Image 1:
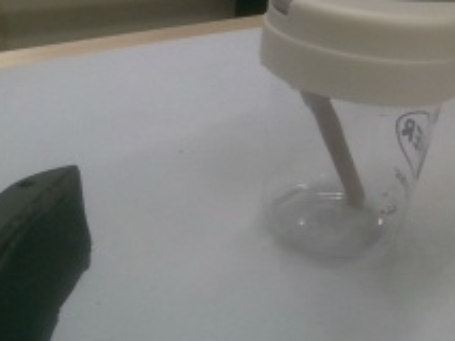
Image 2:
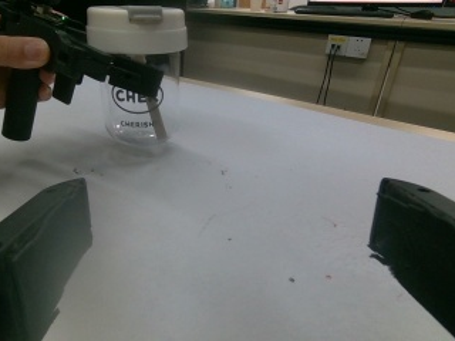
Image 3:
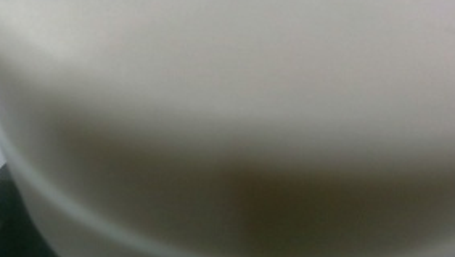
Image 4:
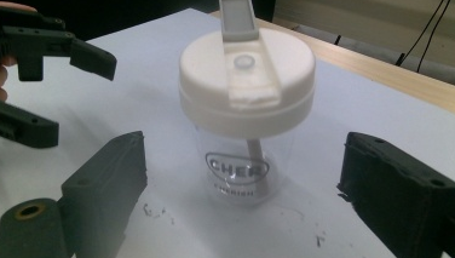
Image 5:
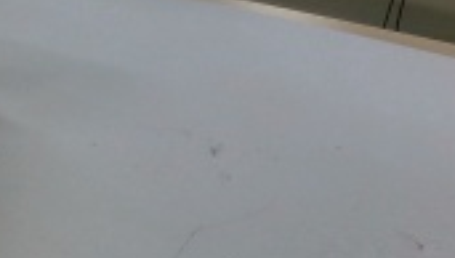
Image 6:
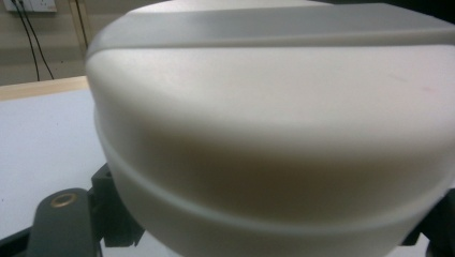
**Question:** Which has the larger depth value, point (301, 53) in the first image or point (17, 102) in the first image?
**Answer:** point (17, 102) in the first image

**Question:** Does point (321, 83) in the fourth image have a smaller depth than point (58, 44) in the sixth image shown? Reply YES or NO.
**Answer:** YES.

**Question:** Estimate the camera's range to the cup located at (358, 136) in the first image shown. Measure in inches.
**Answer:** 6.6

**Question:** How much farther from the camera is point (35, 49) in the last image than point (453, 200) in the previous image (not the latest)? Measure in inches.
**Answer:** 32.0

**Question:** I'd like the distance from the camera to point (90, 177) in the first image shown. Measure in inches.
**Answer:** 10.4

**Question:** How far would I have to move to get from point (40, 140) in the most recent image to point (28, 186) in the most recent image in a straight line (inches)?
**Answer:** 2.3

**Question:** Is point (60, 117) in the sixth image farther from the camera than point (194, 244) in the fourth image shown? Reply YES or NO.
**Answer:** YES.

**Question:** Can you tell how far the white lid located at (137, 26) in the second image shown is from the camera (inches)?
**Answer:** 8.8

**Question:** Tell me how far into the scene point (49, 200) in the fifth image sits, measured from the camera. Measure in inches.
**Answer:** 9.3

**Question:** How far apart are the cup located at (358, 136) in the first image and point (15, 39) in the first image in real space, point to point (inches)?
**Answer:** 59.0

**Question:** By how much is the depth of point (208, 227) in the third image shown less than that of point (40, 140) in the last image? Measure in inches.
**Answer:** 6.2

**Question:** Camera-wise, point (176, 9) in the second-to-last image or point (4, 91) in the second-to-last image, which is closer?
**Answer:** point (4, 91) in the second-to-last image

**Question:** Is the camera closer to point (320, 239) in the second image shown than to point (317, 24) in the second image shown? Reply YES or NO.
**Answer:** YES.

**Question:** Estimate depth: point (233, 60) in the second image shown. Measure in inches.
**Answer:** 63.9

